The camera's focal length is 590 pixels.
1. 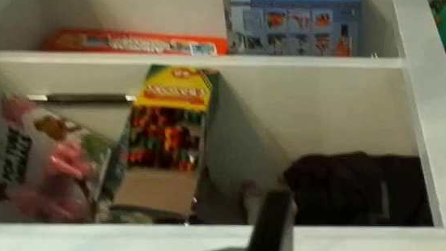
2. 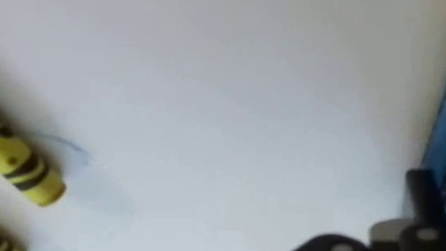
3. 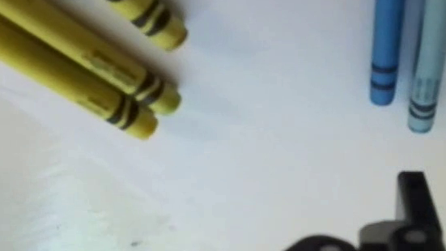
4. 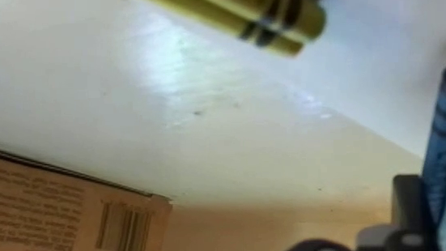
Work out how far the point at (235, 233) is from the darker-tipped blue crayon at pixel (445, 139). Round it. 0.29m.
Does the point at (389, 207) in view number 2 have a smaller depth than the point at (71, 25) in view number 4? No.
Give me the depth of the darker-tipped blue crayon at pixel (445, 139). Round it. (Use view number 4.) 0.13m.
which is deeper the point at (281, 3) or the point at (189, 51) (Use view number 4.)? The point at (189, 51).
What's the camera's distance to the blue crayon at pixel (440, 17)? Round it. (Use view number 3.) 0.15m.
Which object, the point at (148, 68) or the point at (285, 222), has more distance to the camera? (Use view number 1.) The point at (148, 68).
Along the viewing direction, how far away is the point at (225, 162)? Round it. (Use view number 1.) 0.76m.
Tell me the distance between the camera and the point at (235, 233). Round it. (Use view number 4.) 0.41m.
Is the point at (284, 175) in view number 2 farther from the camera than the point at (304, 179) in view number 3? No.
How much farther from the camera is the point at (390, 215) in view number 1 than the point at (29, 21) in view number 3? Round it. 0.49m.
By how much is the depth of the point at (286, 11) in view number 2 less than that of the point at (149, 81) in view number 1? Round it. 0.52m.
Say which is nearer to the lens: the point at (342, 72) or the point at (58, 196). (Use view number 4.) The point at (342, 72).
